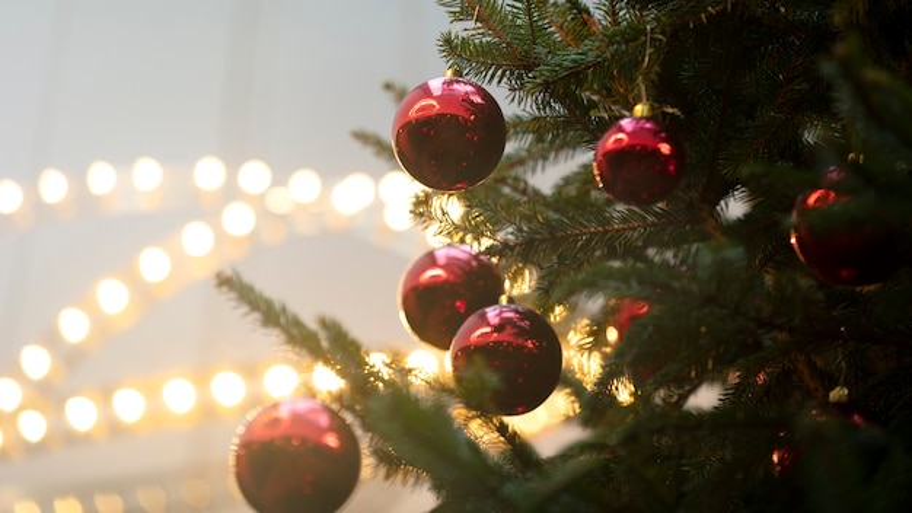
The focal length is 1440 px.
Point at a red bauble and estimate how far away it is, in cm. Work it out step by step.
Location: (449, 133)
Edges: (394, 120), (503, 147)
Span in the image = sqrt((503 - 394)**2 + (147 - 120)**2) = 112 px
Real span ~ 8.0 cm
Depth = focal length * real span / span in the image = 1440 * 8.0 / 112 = 102.9 cm
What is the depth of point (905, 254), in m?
0.88
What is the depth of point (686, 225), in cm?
106.3
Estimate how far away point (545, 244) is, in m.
1.07
